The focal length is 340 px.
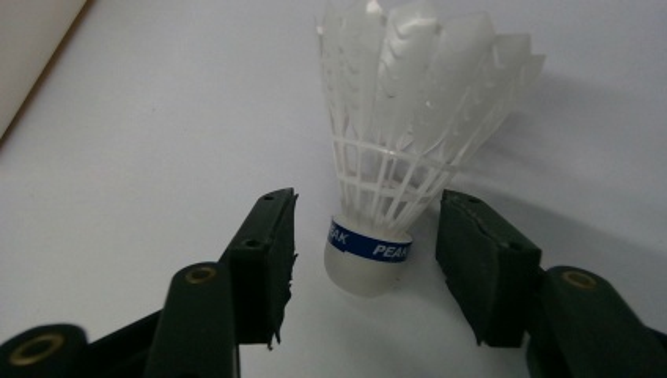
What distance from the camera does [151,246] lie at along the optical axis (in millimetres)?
166

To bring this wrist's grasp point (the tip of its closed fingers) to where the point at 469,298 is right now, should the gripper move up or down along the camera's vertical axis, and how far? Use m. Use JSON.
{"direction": "down", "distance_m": 0.018}

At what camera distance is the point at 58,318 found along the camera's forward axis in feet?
0.595

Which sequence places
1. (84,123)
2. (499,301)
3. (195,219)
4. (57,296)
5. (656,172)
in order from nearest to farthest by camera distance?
(499,301), (656,172), (195,219), (57,296), (84,123)

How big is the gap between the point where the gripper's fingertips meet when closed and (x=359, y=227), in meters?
0.029

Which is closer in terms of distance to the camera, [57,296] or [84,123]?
[57,296]

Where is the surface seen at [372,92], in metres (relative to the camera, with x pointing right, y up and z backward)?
(0.009, 0.021, -0.076)

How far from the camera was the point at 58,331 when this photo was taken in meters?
0.054

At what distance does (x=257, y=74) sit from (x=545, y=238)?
136 mm

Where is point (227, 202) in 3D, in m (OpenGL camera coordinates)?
(-0.047, -0.006, -0.153)

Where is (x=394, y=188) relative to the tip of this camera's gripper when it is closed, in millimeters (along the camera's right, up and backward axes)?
(5, 7, 33)

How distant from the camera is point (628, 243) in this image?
0.304ft

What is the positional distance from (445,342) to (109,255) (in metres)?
0.168

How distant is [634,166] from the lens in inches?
3.81

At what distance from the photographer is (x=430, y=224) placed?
10.8 centimetres

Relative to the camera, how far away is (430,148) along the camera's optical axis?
7.6 cm

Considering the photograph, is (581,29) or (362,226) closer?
(362,226)

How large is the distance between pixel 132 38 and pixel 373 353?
22.7cm

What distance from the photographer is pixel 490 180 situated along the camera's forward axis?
0.111 m

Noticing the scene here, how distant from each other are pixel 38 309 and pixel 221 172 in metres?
0.139

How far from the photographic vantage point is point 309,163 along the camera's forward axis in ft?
0.462

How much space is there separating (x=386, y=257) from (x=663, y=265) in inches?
2.89

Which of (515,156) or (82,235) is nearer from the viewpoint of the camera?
(515,156)

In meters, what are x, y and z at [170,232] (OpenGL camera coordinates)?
(-0.077, -0.021, -0.163)

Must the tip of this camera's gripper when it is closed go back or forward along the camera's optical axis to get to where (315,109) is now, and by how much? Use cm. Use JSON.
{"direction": "forward", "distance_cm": 3.3}

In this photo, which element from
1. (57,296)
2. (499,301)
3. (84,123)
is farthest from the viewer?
(84,123)
